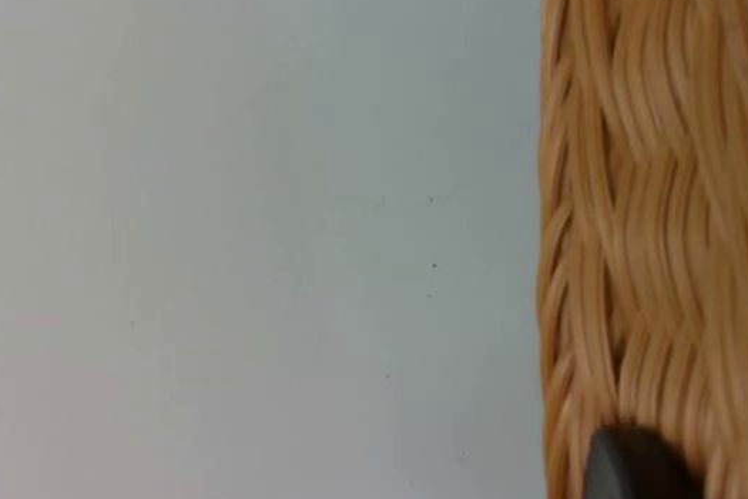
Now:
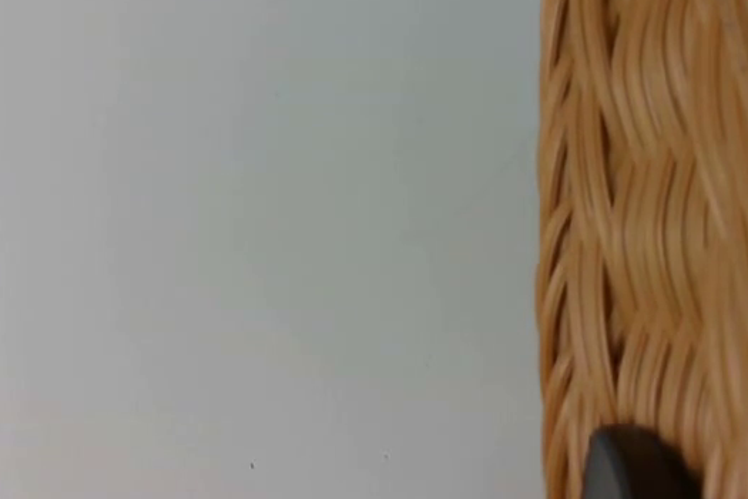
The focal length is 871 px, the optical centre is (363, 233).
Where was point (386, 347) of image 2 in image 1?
[133, 217]
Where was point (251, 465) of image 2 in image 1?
out of view
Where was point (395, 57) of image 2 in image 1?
out of view
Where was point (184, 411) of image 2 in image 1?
out of view
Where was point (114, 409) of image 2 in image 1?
out of view
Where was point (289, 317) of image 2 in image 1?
[24, 189]
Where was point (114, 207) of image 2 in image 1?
out of view
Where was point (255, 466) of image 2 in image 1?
out of view
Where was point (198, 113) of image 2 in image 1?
out of view
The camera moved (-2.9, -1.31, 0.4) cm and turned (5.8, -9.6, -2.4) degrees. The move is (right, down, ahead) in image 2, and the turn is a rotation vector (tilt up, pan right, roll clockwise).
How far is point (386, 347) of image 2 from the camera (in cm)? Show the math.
In image 1: (133, 217)
Lens distortion: small
Without the rotation = (133, 217) rotated by (-5.8, 9.6, 2.4) degrees = (283, 298)
Parallax in x = 283 − 386 = -103 px
Pixels from centre = 283 − 363 = -80 px
Depth = (focal length × move right − pixels from centre × move ahead) / parallax = (871 × (-2.9) − (-80) × 0.4) / (-103) = (-2525.9 − (-32)) / (-103) = -2493.9 / (-103) = 24.2 cm
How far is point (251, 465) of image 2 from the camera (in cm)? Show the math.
In image 1: out of view, so can't triangulate
Depth by eye ≈ 22.8 cm
